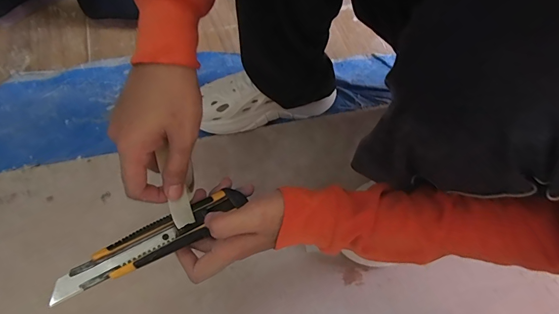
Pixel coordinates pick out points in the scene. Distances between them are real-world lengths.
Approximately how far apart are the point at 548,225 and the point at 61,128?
689mm

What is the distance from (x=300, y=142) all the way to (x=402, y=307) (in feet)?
0.933

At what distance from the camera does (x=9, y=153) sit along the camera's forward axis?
0.588m

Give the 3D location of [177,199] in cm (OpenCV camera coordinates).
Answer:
(-8.9, 3.7, 30.5)

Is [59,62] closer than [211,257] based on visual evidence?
No

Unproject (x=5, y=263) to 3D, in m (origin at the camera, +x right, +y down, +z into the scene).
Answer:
(-0.380, 0.148, 0.482)

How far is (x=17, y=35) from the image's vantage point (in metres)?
0.726

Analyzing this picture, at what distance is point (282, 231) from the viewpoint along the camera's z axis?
28.8 cm

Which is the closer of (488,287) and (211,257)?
(211,257)

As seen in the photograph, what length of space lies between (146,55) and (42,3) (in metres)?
0.685

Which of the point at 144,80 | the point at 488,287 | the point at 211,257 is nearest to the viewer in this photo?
the point at 144,80

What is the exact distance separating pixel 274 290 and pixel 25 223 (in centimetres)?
37.7

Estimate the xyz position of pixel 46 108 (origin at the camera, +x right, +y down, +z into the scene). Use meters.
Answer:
(-0.425, -0.088, 0.630)

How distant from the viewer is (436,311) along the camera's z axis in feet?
1.602

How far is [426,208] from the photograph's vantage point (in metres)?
0.299

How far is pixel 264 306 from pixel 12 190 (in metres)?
0.417

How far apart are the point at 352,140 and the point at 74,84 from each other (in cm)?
53.5

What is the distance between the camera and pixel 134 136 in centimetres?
26.4

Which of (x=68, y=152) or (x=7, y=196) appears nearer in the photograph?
(x=7, y=196)

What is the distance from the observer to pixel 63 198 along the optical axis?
0.531m

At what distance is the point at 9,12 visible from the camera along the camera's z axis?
72.3cm

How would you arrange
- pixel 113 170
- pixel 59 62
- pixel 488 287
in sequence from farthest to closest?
pixel 59 62 > pixel 113 170 > pixel 488 287

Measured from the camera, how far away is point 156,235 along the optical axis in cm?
30.1
